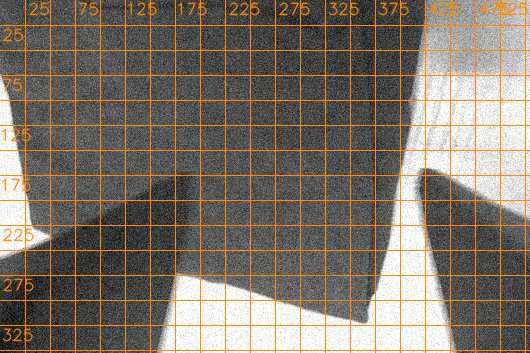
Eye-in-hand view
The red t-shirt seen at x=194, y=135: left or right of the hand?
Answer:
The red t-shirt seen at x=194, y=135? left.
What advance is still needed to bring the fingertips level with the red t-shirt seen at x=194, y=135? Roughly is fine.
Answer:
6cm in the pointing direction.
